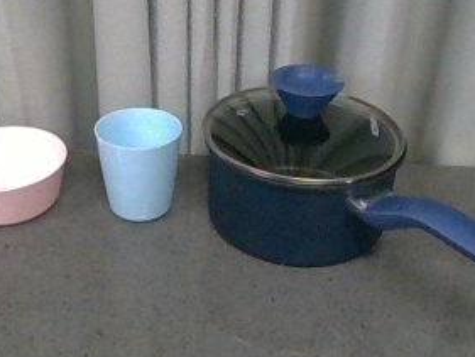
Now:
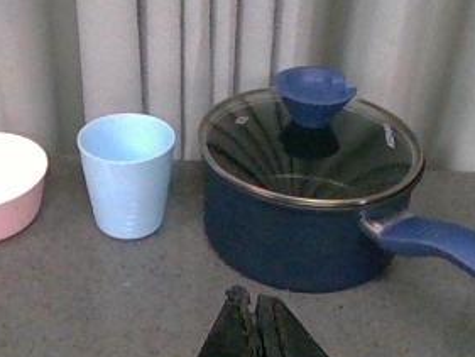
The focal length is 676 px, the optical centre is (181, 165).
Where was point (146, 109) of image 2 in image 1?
[155, 104]
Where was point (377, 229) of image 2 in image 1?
[361, 205]
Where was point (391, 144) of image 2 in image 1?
[376, 133]
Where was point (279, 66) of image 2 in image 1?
[276, 65]
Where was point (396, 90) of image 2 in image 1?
[384, 90]
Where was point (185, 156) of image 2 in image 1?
[191, 150]
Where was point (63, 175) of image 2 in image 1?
[80, 166]
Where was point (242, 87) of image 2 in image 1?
[243, 85]
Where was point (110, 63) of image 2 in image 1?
[123, 63]
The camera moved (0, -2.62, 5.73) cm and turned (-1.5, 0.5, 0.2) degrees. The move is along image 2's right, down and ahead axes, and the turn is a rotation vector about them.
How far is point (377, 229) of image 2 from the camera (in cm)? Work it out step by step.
In image 1: (361, 205)
Lens distortion: small
Corrected for the turn = (361, 205) rotated by (1.5, -0.5, -0.2) degrees = (355, 187)
Disparity in y = 187 - 229 = -42 px
Pixels from centre = 187 - 165 = 22 px
Depth = (focal length × move down - pixels from centre × move ahead) / disparity = (676 × (-2.62) - 22 × 5.73) / (-42) = (-1771.12 - 126.06) / (-42) = -1897.18 / (-42) = 45.2 cm
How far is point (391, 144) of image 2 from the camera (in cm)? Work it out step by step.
In image 1: (376, 133)
Lens distortion: small
Corrected for the turn = (376, 133) rotated by (1.5, -0.5, -0.2) degrees = (370, 115)
Disparity in y = 115 - 144 = -29 px
Pixels from centre = 115 - 165 = -50 px
Depth = (focal length × move down - pixels from centre × move ahead) / disparity = (676 × (-2.62) - (-50) × 5.73) / (-29) = (-1771.12 - (-286.5)) / (-29) = -1484.62 / (-29) = 51.2 cm
